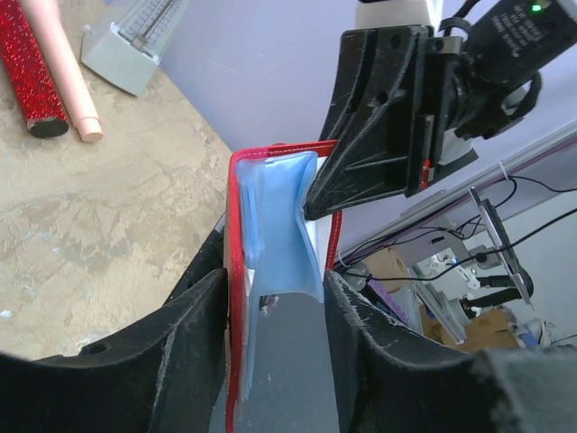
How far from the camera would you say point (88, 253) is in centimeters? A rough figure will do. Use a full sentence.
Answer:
Measured from the camera, point (88, 253) is 37 centimeters away.
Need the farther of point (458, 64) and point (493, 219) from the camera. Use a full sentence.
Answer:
Of point (458, 64) and point (493, 219), the one with the larger depth is point (493, 219).
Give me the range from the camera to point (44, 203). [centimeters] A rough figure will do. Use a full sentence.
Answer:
The image puts point (44, 203) at a depth of 36 centimeters.
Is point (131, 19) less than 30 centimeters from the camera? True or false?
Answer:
False
